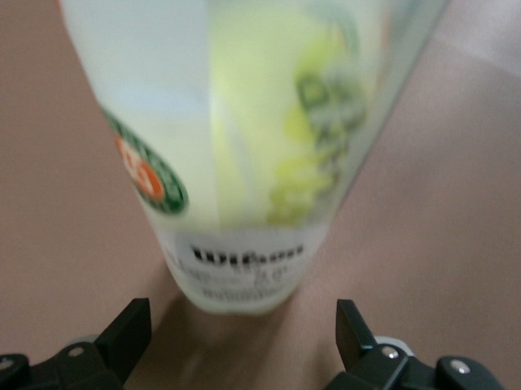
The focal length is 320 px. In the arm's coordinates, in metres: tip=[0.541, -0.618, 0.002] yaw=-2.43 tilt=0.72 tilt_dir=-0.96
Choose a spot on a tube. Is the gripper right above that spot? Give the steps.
Tube: at (244, 145)
Where the gripper would land: (243, 317)
Gap right in the picture ≈ -0.002 m
Gap up in the picture ≈ 0.005 m
Picture right, in the arm's axes = (cos(yaw), sin(yaw)) = (cos(-2.43), sin(-2.43)) = (-0.757, -0.653)
Picture up, in the arm's axes = (-sin(yaw), cos(yaw)) = (0.653, -0.757)
Move = gap right · picture right + gap up · picture up = -0.002 · (-0.757, -0.653) + 0.005 · (0.653, -0.757) = (0.005, -0.002) m
Target = tip + move = (0.541, -0.618) + (0.005, -0.002) = (0.546, -0.620) m
Distance to move = √(0.005² + (-0.002)²) = 0.005 m
Lined up (within 0.02 m)? 0.005 < 0.02, so yes
